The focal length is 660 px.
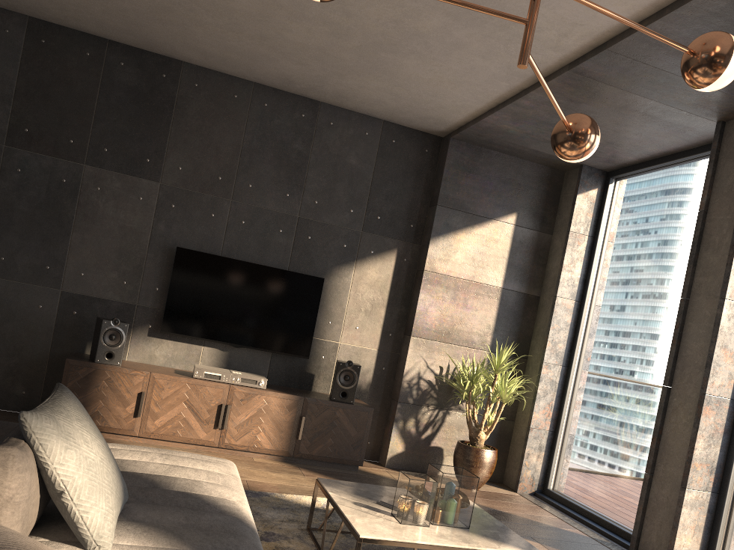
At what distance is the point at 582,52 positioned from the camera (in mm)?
4082

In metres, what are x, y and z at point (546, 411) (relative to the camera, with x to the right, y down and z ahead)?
(1.62, 1.23, 5.88)

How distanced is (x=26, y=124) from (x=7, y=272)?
45.7 inches

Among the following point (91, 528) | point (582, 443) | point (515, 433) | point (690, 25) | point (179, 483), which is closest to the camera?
point (91, 528)

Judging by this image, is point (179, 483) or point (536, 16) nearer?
point (536, 16)

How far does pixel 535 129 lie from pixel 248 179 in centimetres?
240

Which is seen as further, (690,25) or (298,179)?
(298,179)

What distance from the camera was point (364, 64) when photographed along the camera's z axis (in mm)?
4931

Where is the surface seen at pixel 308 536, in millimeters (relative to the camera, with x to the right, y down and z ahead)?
(-319, 1421, 3487)

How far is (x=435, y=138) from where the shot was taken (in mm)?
6206

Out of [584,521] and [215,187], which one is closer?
[584,521]

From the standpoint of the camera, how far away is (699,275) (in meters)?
4.38

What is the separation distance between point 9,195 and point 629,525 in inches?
212

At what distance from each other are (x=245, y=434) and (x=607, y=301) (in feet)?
10.7

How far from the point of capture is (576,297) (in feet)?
19.6

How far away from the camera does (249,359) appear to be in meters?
5.70

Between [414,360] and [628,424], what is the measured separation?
186cm

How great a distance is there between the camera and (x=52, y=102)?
17.5 feet

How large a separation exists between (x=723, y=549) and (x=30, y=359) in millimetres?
5167

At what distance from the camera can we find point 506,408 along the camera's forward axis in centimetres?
614

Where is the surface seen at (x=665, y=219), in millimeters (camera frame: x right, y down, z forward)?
(2342, -430, 5243)

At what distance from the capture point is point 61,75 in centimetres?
537

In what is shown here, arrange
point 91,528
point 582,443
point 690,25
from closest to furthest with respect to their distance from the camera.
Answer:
point 91,528, point 690,25, point 582,443
